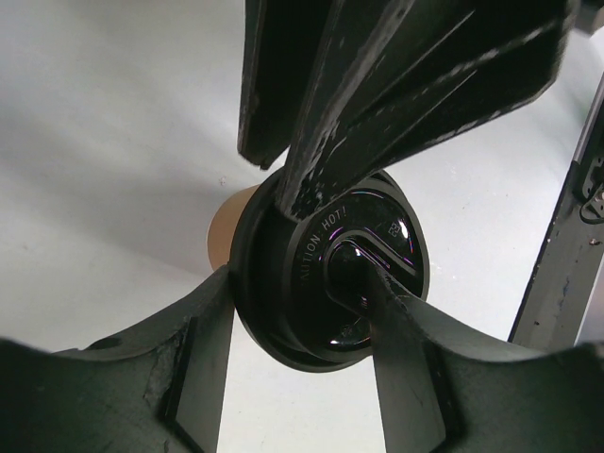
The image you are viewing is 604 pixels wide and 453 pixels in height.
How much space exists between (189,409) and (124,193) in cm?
14.1

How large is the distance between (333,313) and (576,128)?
425mm

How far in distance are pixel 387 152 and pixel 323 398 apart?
21.8cm

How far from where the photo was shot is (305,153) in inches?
3.70

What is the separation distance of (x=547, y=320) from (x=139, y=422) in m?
0.453

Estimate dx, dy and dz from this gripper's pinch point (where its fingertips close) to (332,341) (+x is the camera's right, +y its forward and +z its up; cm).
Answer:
(1.2, -1.2, -2.4)

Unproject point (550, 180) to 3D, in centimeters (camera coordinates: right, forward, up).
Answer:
(26.3, 39.2, 5.2)

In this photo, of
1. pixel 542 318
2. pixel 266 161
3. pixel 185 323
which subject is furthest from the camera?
pixel 542 318

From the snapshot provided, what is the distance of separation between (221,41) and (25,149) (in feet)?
0.378

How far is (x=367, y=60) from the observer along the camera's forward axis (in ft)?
0.237

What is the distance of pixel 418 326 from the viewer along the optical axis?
0.277ft

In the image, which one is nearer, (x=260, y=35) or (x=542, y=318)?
(x=260, y=35)

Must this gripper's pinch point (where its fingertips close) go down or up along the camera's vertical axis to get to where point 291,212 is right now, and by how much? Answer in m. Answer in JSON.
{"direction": "up", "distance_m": 0.023}

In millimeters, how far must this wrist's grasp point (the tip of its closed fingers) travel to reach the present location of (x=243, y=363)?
113

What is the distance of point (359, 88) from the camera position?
0.079m

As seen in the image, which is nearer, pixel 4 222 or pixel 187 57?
pixel 4 222

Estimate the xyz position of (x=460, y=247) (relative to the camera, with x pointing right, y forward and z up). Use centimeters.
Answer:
(13.8, 32.8, -1.6)

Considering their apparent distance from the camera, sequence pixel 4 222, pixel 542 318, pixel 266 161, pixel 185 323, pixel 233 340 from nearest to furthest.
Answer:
pixel 185 323, pixel 266 161, pixel 4 222, pixel 233 340, pixel 542 318

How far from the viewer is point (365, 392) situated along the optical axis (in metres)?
0.285

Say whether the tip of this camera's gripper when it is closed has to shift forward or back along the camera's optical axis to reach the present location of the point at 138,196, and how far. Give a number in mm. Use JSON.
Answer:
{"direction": "forward", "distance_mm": 45}

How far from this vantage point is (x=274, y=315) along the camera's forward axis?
0.427ft

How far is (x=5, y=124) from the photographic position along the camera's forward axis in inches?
6.47

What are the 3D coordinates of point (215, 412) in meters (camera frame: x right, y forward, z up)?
(-0.026, 0.108, -0.054)

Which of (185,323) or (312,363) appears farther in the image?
(312,363)

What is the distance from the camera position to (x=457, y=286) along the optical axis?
330 mm

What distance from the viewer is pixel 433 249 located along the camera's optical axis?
12.24 inches
